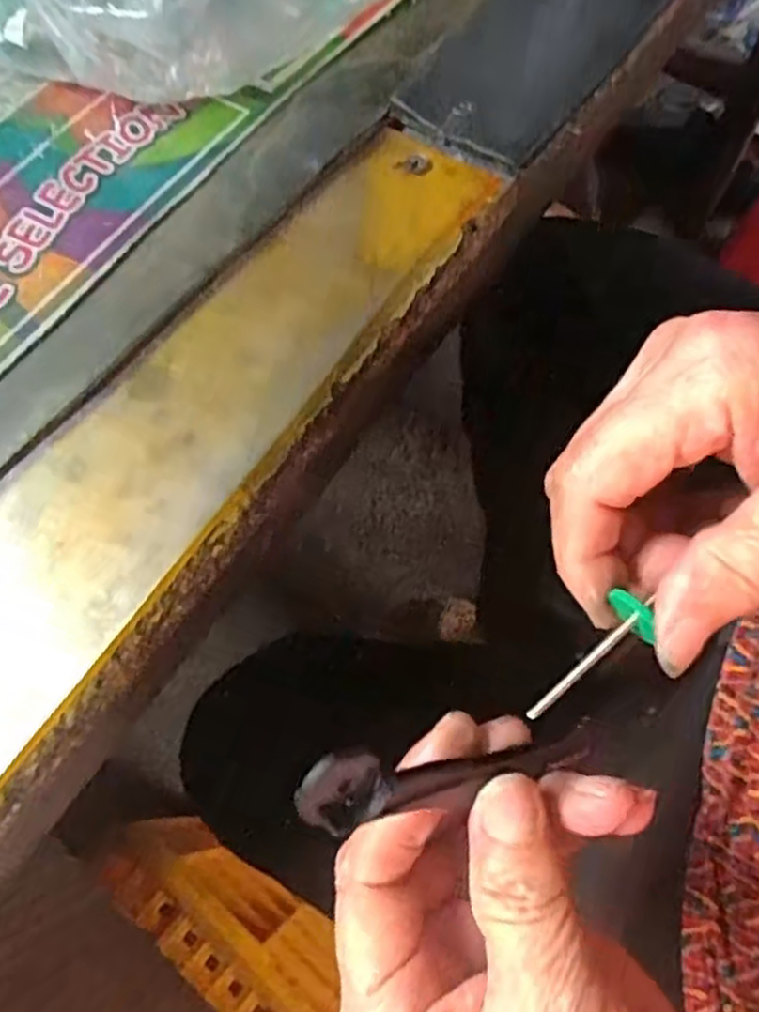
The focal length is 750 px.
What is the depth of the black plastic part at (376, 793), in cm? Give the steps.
Opposite edges: (298, 817), (585, 727)
Physical size ≈ 7.0 cm
Size in pixels = √((585 - 298)² + (817 - 727)²) = 301 px
Depth = focal length · physical size / size in pixels = 750 · 7.0 / 301 = 17.4 cm
